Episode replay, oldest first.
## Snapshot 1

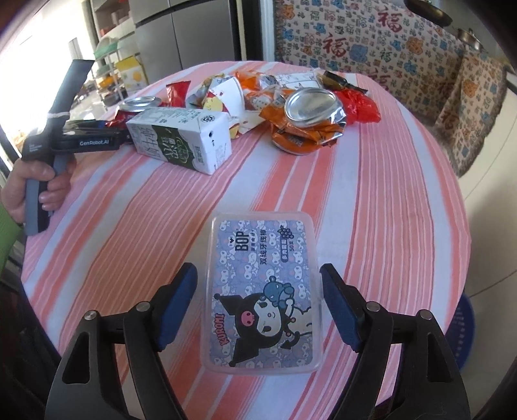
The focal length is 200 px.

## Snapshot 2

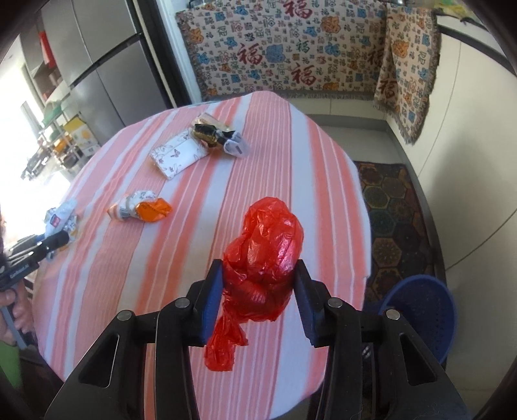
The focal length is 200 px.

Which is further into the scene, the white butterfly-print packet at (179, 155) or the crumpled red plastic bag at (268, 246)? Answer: the white butterfly-print packet
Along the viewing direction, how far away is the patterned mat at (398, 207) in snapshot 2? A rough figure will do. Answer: 68 cm
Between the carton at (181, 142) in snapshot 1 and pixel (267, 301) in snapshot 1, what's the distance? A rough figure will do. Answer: 15 cm
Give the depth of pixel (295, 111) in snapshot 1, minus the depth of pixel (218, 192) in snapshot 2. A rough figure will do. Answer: -10 cm
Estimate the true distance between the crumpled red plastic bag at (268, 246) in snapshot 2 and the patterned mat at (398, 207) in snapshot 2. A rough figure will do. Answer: 83 cm
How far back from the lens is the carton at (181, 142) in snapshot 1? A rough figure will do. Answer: 16 cm
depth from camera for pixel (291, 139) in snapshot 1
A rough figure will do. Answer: 17 cm
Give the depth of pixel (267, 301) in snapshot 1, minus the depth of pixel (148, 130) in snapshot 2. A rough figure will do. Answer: -29 cm
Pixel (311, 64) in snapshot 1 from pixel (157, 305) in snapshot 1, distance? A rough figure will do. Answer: 107 cm
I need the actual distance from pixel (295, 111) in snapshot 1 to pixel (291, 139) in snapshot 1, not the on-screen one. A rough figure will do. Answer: 3 cm
